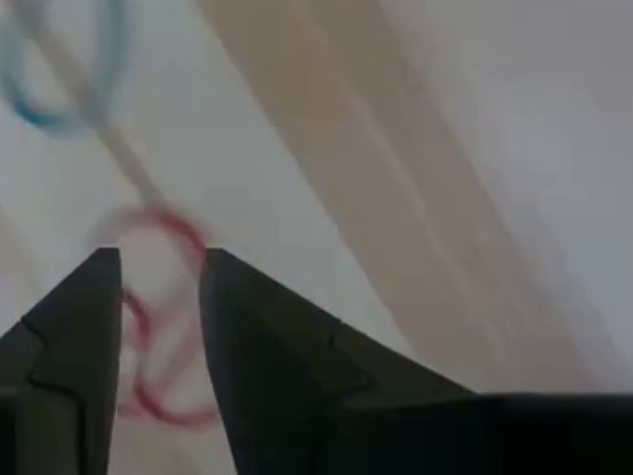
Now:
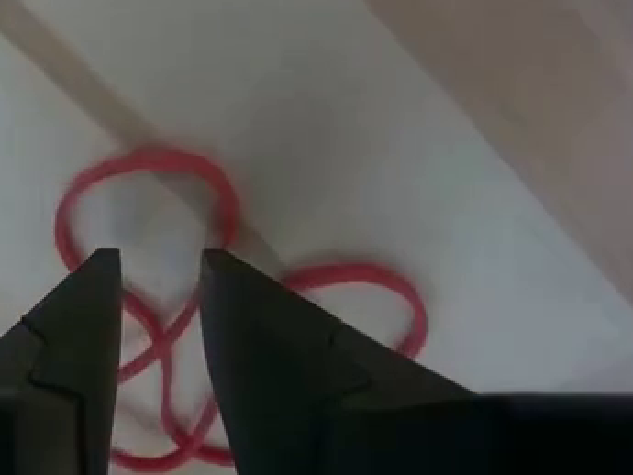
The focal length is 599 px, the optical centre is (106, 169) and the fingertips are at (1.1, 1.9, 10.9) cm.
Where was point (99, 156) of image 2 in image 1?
[129, 204]
